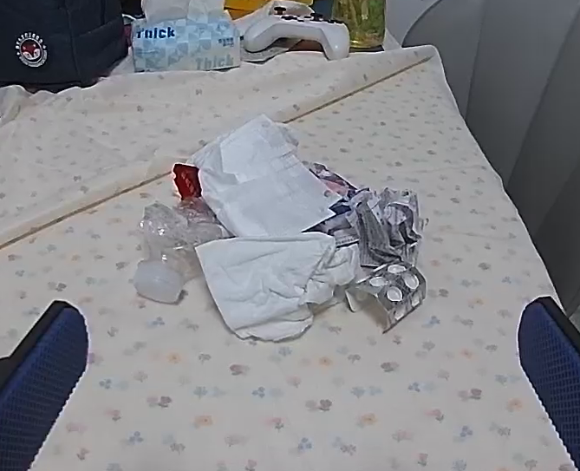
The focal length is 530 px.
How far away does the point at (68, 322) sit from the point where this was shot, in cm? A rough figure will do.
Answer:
11
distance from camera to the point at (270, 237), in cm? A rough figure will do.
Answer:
33
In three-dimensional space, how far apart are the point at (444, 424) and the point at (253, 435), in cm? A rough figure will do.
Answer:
11
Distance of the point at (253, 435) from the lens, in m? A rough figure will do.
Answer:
0.27
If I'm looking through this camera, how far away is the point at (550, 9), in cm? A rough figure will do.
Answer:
71
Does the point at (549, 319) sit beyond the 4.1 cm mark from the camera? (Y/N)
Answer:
Y.
